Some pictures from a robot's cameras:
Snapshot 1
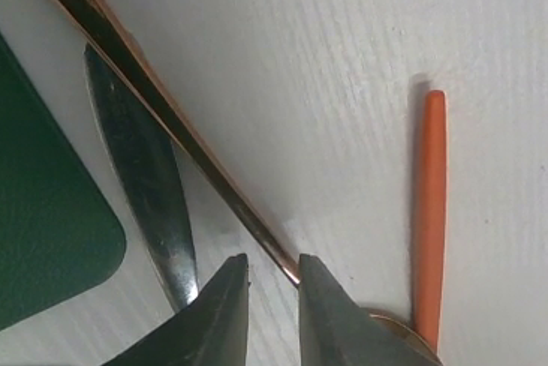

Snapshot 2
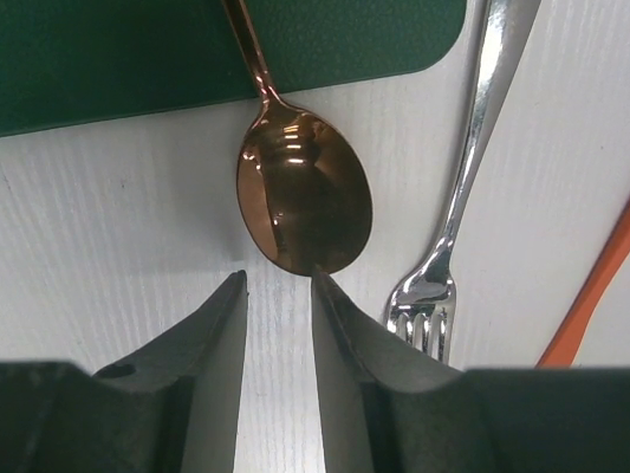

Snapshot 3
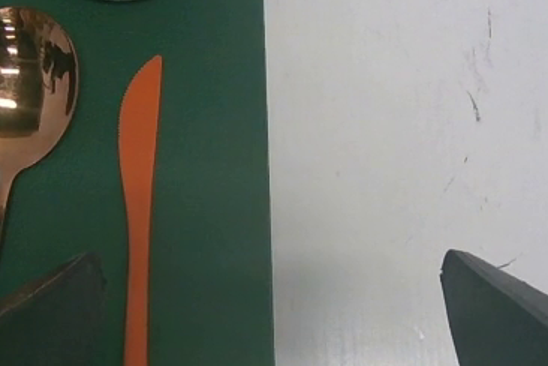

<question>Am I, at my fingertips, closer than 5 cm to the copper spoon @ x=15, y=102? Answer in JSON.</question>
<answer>{"answer": false}</answer>
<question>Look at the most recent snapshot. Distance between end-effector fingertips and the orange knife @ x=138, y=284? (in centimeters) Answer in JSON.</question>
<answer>{"answer_cm": 7.5}</answer>
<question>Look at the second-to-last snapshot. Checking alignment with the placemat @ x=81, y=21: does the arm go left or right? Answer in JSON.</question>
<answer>{"answer": "left"}</answer>
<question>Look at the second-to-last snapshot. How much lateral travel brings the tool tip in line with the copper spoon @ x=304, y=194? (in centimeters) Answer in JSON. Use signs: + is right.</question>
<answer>{"right_cm": 0.8}</answer>
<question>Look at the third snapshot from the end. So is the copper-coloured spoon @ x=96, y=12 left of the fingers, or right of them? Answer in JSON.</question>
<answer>{"answer": "left"}</answer>
